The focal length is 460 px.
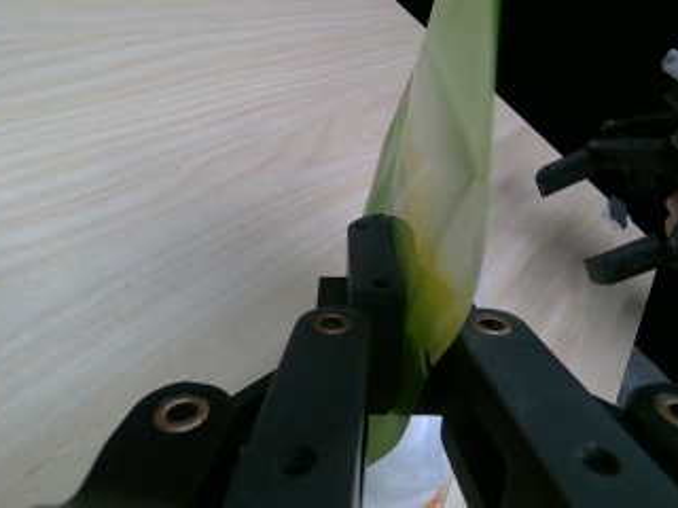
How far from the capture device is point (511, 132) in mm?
460

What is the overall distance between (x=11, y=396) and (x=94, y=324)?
3.5 cm

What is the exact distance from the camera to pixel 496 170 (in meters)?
0.400

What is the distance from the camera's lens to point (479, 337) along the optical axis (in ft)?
0.240

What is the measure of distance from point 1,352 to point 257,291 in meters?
0.101

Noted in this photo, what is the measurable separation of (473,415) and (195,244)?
177 millimetres

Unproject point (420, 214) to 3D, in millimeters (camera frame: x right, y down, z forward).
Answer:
(16, -7, 87)

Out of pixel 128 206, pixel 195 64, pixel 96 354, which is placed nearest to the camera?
pixel 96 354

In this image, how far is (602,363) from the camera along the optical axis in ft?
1.016

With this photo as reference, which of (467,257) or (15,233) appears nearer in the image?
(467,257)

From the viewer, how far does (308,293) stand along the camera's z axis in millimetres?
236

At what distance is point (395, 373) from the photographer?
0.293 ft

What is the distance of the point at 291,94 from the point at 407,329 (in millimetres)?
275

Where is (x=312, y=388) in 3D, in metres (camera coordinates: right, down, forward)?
(-0.003, 0.018, 0.062)

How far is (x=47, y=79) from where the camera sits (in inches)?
9.38

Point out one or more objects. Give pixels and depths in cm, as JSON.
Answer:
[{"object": "bag", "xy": [441, 212], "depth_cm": 7.9}]

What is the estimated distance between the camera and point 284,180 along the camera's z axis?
0.274 meters

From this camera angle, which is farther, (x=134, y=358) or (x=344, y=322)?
(x=134, y=358)
